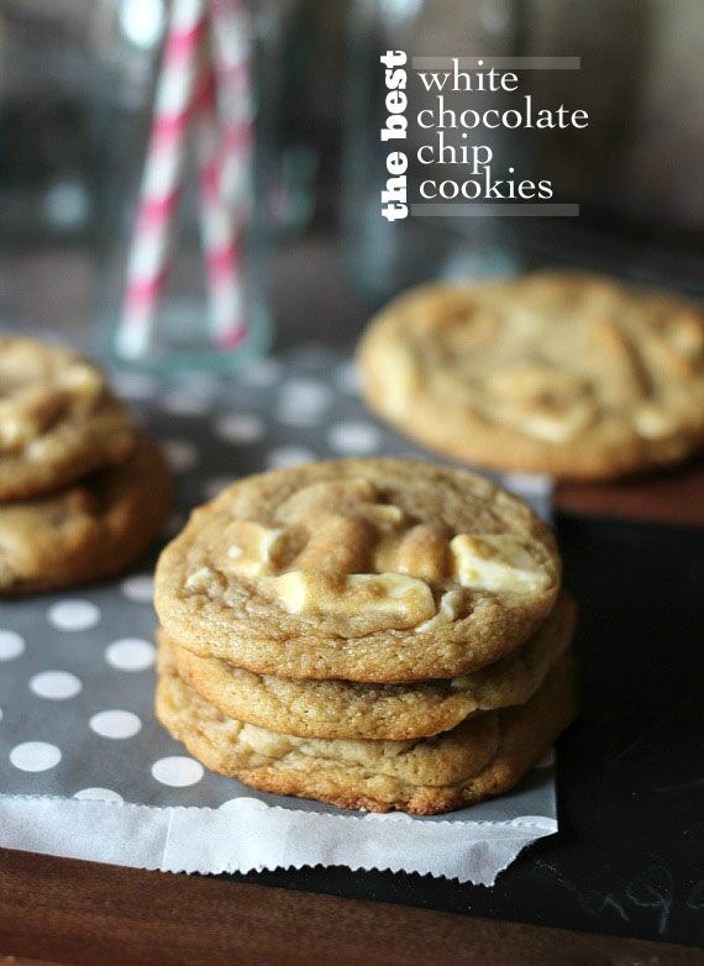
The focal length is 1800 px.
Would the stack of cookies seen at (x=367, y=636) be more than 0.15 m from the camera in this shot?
yes
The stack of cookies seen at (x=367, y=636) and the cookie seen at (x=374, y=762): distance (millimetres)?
Roughly 28 mm.
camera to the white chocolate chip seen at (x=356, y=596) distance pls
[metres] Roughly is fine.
0.38 m from the camera.
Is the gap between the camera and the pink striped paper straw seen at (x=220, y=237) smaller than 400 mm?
no
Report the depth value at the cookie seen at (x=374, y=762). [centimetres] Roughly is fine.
Roughly 38 cm from the viewpoint.
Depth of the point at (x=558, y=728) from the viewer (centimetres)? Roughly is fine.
Close to 40 cm.
